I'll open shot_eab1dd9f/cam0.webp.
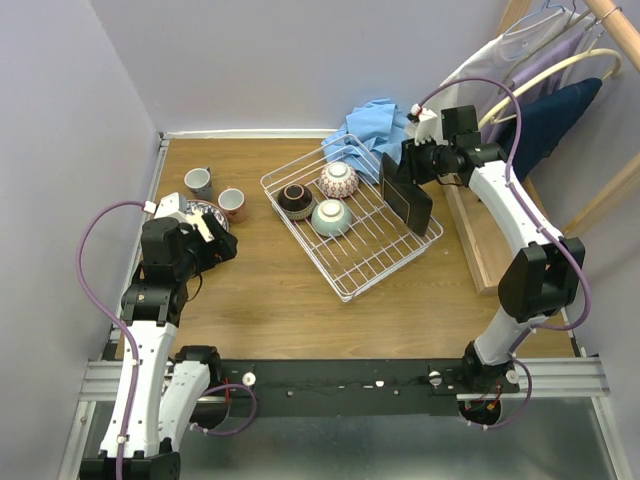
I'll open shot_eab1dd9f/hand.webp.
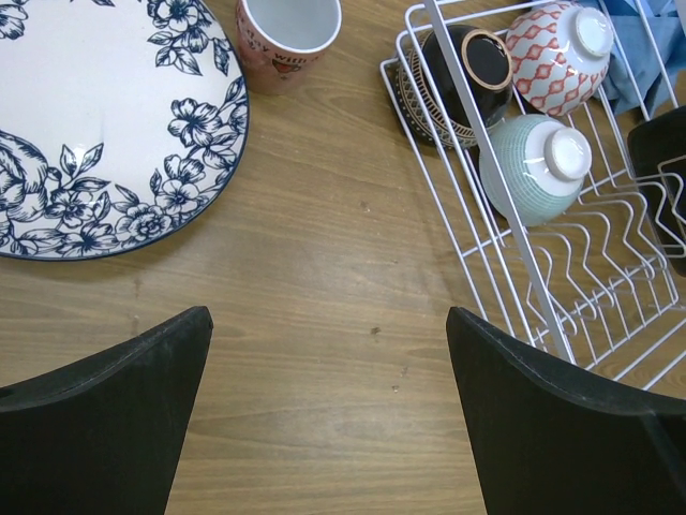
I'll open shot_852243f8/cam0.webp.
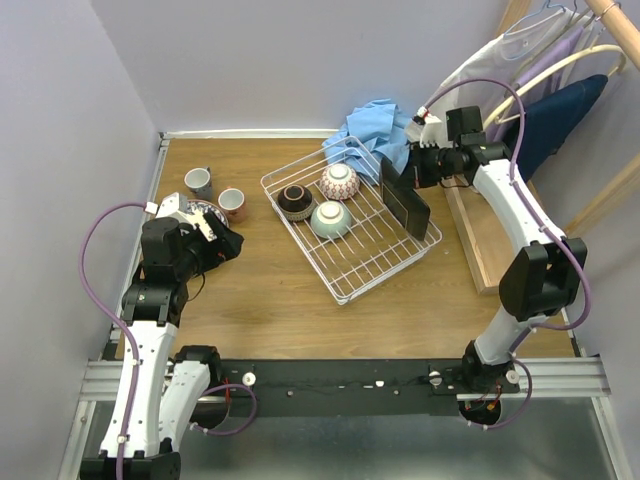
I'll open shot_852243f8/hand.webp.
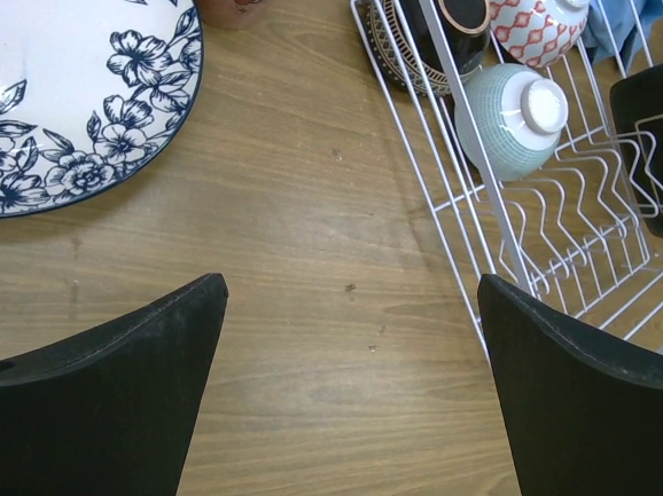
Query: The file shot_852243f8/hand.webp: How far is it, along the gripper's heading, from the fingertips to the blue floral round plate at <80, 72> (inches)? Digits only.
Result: 5.9
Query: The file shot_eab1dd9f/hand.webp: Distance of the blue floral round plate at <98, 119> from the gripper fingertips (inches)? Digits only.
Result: 8.8
